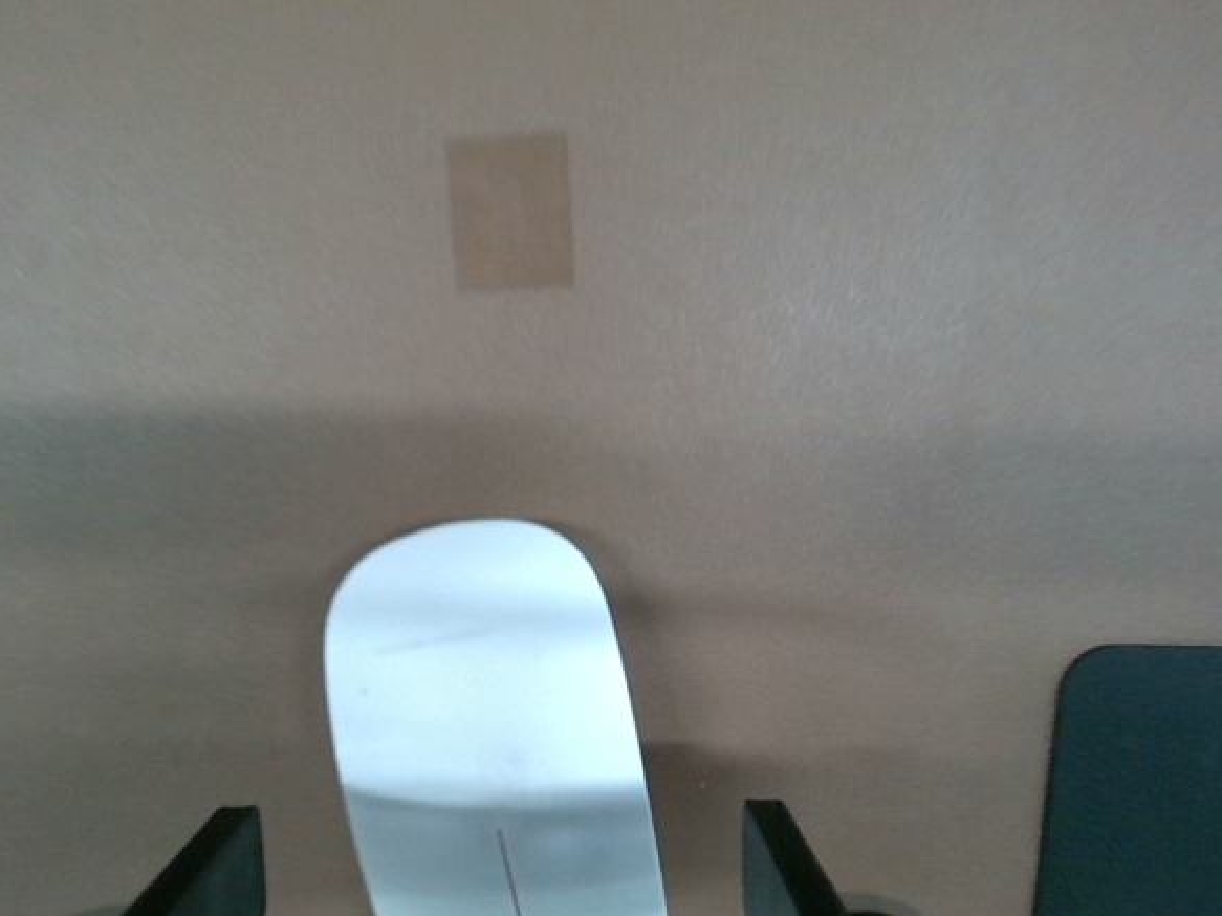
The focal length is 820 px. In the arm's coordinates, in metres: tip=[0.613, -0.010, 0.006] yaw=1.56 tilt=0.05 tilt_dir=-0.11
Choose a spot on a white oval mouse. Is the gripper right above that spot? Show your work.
White oval mouse: pixel (493, 757)
Going straight down, the gripper lands at: (506, 819)
Gap right in the picture ~ -0.002 m
Gap up in the picture ~ 0.014 m
Picture right, in the arm's axes = (cos(yaw), sin(yaw)) = (cos(1.56), sin(1.56)) = (0.011, 1.000)
Picture up, in the arm's axes = (-sin(yaw), cos(yaw)) = (-1.000, 0.011)
Move = gap right * picture right + gap up * picture up = -0.002 * (0.011, 1.000) + 0.014 * (-1.000, 0.011) = (-0.014, -0.002) m
Goal = tip + move = (0.613, -0.010) + (-0.014, -0.002) = (0.599, -0.012) m
Length of the move = sqrt((-0.014)**2 + (-0.002)**2) = 0.014 m
Lined up (within 0.02 m)? 0.014 < 0.02, so yes
